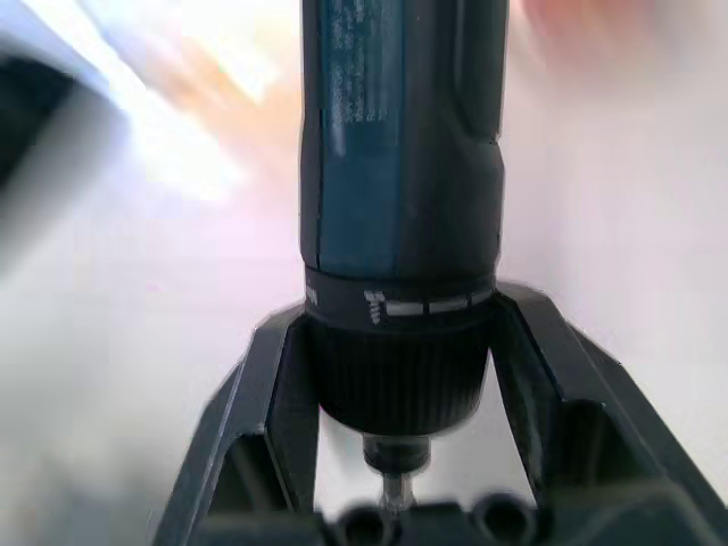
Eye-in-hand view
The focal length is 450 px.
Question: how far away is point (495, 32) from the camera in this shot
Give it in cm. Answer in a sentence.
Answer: From the viewpoint of this photo, point (495, 32) is 6.9 centimeters away.

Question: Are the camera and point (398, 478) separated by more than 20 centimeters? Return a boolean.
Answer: false

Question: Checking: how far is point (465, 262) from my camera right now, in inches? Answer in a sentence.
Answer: Along the camera's viewing axis, point (465, 262) is 2.8 inches out.

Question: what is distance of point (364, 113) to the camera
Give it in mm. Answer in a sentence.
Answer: The distance from the camera to point (364, 113) is 67 millimeters.

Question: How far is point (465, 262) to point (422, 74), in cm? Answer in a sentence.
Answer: The distance from point (465, 262) to point (422, 74) is 2.9 centimeters.

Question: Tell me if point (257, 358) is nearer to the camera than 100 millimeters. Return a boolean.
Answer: true

